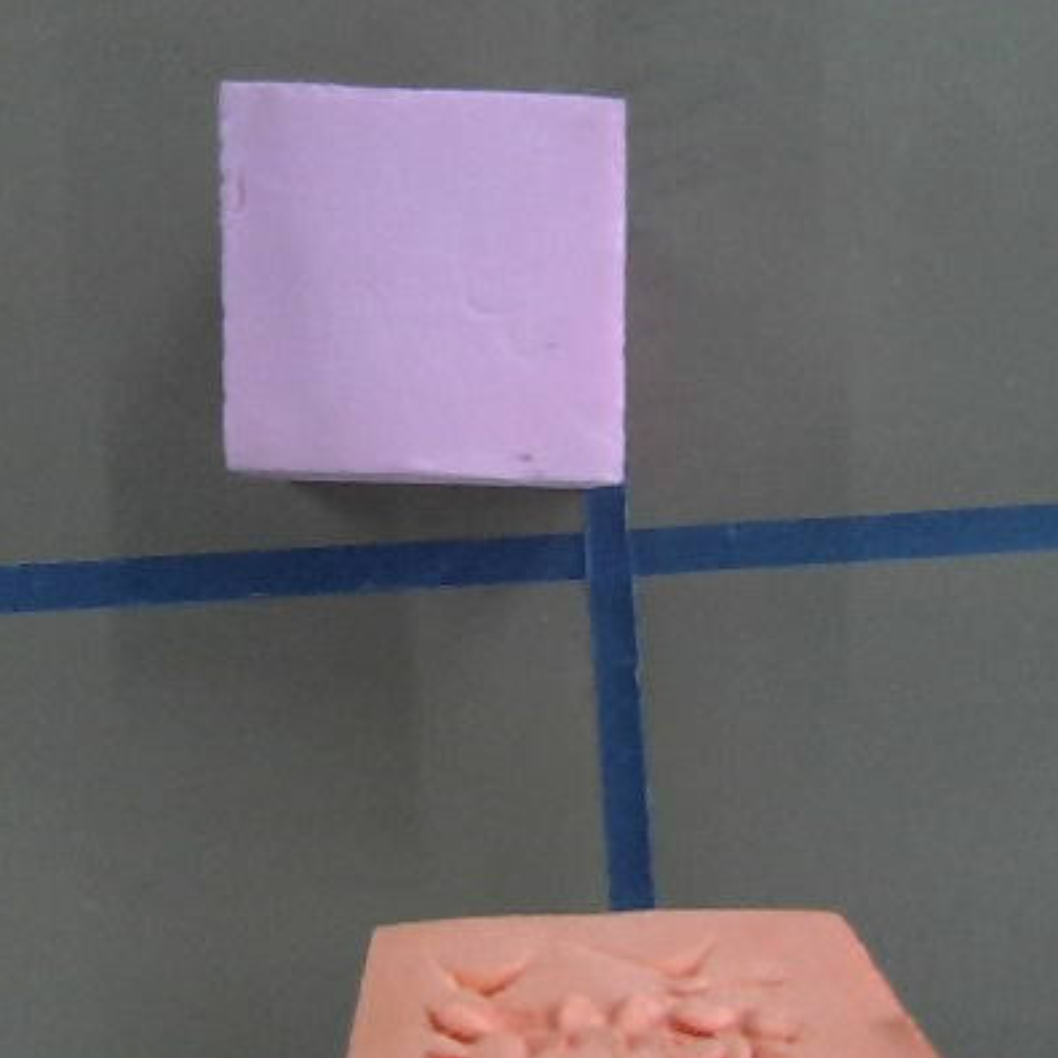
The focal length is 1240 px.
- the pink block @ (420, 239) camera distance (cm): 19.1
- the pink block @ (420, 239) width estimate (cm): 6.1
